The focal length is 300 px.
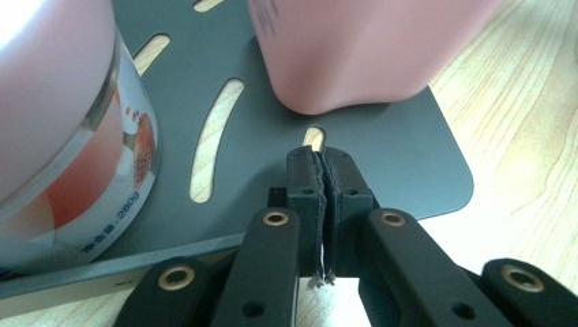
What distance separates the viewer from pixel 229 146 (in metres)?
0.116

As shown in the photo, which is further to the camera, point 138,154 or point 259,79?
point 259,79

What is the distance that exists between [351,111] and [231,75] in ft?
0.181

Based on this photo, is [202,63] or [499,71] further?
[499,71]

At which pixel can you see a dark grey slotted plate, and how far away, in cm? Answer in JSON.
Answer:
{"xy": [396, 157], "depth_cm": 12.5}

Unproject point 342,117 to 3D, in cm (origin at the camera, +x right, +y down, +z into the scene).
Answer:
(2.3, -2.0, 12.9)

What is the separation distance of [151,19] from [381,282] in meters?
0.143

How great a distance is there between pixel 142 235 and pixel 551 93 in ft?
0.680

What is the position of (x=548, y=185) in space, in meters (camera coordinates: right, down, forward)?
(0.117, 0.010, 0.133)

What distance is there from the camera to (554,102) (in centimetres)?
15.5

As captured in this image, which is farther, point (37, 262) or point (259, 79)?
point (259, 79)

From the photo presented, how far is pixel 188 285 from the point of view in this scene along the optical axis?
0.053 meters

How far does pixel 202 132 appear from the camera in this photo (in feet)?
0.382

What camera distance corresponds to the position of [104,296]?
0.090m

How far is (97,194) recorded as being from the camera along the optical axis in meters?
0.071

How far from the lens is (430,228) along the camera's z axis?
4.55 inches

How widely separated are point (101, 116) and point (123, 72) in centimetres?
1.5

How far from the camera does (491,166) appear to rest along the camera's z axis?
0.433ft

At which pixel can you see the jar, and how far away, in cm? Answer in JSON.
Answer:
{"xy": [62, 136], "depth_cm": 5.3}
